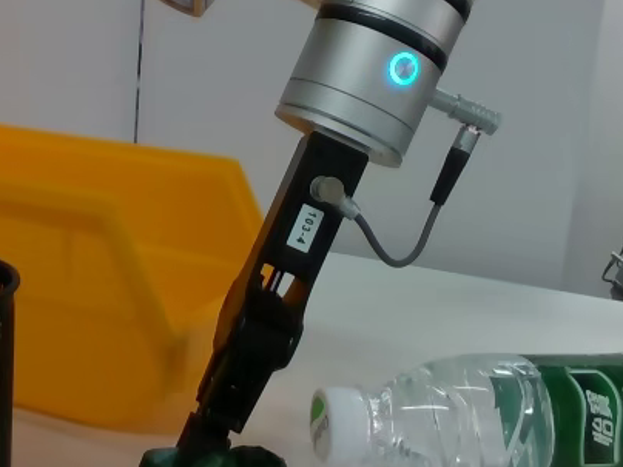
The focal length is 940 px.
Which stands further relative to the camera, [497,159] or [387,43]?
[497,159]

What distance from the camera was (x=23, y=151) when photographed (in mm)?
584

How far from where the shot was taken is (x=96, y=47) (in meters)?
0.781

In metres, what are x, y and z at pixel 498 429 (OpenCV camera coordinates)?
(0.080, 0.084, 0.413)

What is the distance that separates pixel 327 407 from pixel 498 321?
0.301 metres

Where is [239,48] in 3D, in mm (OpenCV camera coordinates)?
(-64, -166, 834)

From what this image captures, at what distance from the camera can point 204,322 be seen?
44.5cm

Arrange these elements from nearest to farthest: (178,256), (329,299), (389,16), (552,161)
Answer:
1. (389,16)
2. (178,256)
3. (329,299)
4. (552,161)

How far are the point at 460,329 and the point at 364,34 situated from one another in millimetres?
352

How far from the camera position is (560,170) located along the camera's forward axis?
803 millimetres

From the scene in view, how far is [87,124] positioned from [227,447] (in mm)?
481

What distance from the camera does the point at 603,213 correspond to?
93.17 inches

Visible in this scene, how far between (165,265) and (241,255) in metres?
0.050

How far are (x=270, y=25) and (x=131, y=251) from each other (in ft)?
1.507

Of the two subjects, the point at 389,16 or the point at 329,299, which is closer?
the point at 389,16

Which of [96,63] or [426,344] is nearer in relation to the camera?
[426,344]

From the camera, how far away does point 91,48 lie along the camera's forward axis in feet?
2.544

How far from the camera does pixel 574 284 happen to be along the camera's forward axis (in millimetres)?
2424

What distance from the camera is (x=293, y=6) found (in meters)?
0.817

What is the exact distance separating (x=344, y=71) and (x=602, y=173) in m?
2.125

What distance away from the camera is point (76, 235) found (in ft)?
1.384

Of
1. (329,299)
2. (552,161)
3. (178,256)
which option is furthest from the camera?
(552,161)

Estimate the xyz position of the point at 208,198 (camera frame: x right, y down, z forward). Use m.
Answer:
(-0.059, -0.021, 0.541)
